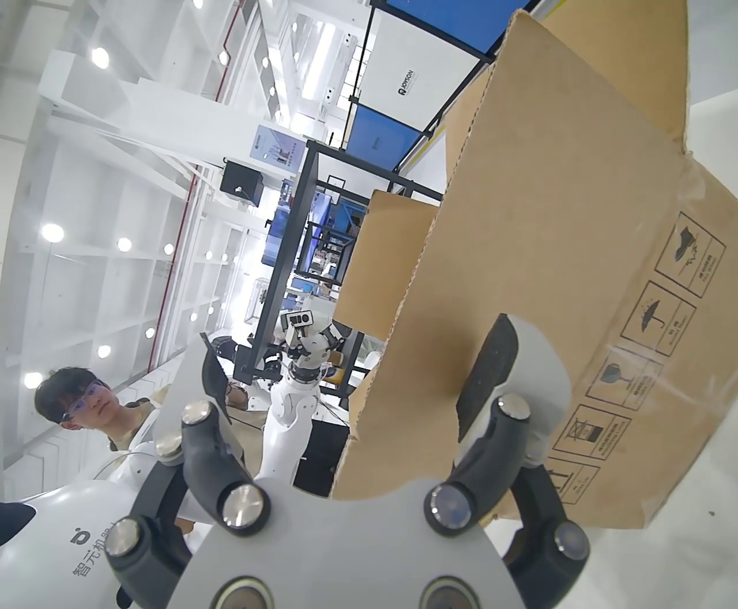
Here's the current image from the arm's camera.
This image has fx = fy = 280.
[request] Give me the range from the camera to pixel <443, 370>. Tell me briefly.
[reply] Depth: 0.5 feet.
[request] What's the 3D distance pixel <302, 191> to pixel <112, 305>? Tell me briefly.
[reply] About 17.7 feet apart.
[request] Tell me the distance between pixel <205, 256> and pixel <215, 235>. Tell me briefly.
[reply] ~1.7 feet
[request] Let me know whether pixel <332, 90> is farther from the camera than 10 feet. Write 1 for yes and 0 for no.
[reply] 1
[request] the camera and pixel <302, 191> less than 6 feet apart? Write 1 for yes and 0 for no.
[reply] 1
